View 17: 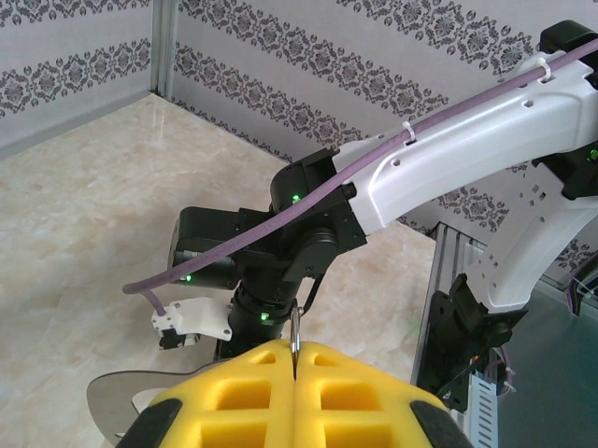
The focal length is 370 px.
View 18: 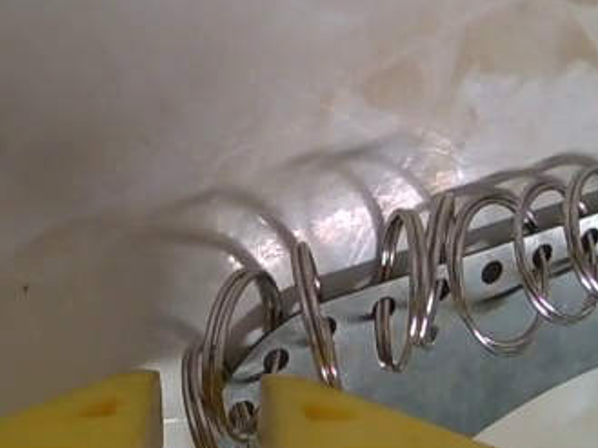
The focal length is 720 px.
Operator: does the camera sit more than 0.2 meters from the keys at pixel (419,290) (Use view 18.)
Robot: Nope.
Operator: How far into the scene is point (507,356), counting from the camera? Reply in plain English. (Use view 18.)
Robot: The estimated depth of point (507,356) from the camera is 0.134 meters.
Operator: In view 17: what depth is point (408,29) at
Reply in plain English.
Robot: Along the camera's viewing axis, point (408,29) is 0.630 meters out.
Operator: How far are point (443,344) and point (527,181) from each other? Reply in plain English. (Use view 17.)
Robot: Measured point to point, point (443,344) and point (527,181) are 0.278 meters apart.
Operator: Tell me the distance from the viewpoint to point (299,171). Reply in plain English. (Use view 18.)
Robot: The z-distance from the camera to point (299,171) is 0.103 meters.
